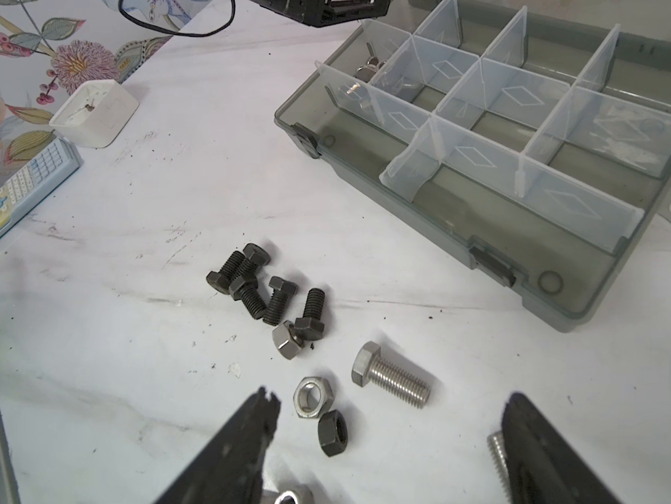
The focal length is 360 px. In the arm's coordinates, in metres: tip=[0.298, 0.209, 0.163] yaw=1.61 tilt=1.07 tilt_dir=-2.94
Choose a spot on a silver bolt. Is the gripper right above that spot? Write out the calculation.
Silver bolt: at (373, 368)
Going straight down, the gripper lands at: (452, 436)
Error right in the image ≈ -0.045 m
Error up in the image ≈ 0.036 m
Image right, in the arm's axes = (cos(yaw), sin(yaw)) = (cos(1.61), sin(1.61)) = (-0.039, 0.999)
Image up, in the arm's axes = (-sin(yaw), cos(yaw)) = (-0.999, -0.039)
Move = error right × image right + error up × image up = -0.045 × (-0.039, 0.999) + 0.036 × (-0.999, -0.039) = (-0.034, -0.046) m
Target = tip + move = (0.298, 0.209) + (-0.034, -0.046) = (0.264, 0.163) m
Length of the move = √((-0.034)² + (-0.046)²) = 0.057 m
Lined up (within 0.02 m)? 0.057 ≥ 0.02, so no
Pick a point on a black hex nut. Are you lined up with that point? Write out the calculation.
Black hex nut: at (330, 422)
Going straight down, the gripper lands at: (452, 436)
Error right in the image ≈ -0.073 m
Error up in the image ≈ 0.008 m
Image right, in the arm's axes = (cos(yaw), sin(yaw)) = (cos(1.61), sin(1.61)) = (-0.039, 0.999)
Image up, in the arm's axes = (-sin(yaw), cos(yaw)) = (-0.999, -0.039)
Move = error right × image right + error up × image up = -0.073 × (-0.039, 0.999) + 0.008 × (-0.999, -0.039) = (-0.005, -0.073) m
Target = tip + move = (0.298, 0.209) + (-0.005, -0.073) = (0.293, 0.136) m
Length of the move = √((-0.005)² + (-0.073)²) = 0.073 m
Lined up (within 0.02 m)? 0.073 ≥ 0.02, so no
